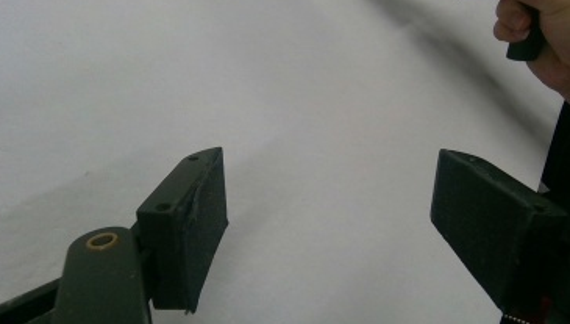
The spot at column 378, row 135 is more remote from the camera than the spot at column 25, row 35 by 2.6 inches.
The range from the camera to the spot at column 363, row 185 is 7.5 inches.
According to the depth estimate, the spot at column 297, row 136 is 7.4 inches from the camera.
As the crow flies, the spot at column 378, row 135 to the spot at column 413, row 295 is 3.9 inches.
